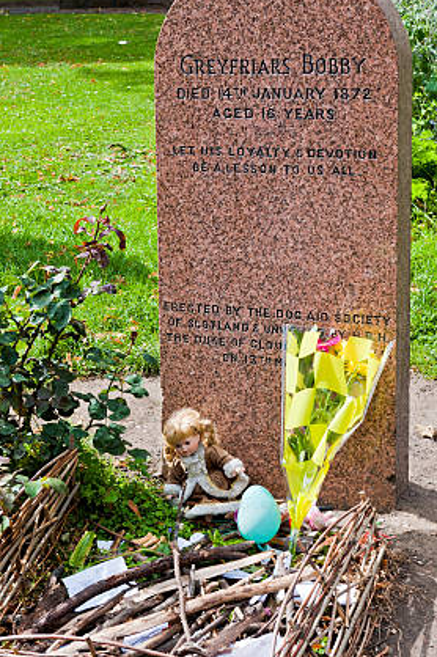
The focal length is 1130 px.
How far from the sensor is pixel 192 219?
14.3ft

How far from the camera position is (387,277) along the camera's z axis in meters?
4.09

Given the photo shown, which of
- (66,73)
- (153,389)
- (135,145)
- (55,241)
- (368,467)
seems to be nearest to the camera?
(368,467)

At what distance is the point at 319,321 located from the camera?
4.25m

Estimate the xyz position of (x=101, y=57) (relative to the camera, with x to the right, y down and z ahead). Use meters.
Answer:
(-1.57, -3.64, 15.07)

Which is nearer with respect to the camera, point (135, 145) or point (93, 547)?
point (93, 547)

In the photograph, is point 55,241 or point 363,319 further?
point 55,241

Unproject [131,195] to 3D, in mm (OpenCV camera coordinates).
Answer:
(-683, -1039, 8803)

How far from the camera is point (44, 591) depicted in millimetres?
3779

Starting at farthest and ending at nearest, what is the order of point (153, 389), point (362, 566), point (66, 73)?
point (66, 73) → point (153, 389) → point (362, 566)

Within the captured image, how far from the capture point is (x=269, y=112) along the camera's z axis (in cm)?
411

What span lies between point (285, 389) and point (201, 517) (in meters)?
0.67

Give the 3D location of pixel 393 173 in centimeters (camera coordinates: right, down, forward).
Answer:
(62, -55, 397)

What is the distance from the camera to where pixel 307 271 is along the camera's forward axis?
4.22 m

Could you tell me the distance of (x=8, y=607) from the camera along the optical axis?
3.61m

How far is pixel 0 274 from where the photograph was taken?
22.9 feet

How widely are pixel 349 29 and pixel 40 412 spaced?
1.74m

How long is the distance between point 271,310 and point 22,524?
126cm

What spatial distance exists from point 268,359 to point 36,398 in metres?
0.91

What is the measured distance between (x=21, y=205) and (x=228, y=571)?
534 cm

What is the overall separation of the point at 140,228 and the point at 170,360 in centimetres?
353

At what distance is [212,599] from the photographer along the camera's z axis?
11.6 ft

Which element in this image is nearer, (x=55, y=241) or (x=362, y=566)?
(x=362, y=566)
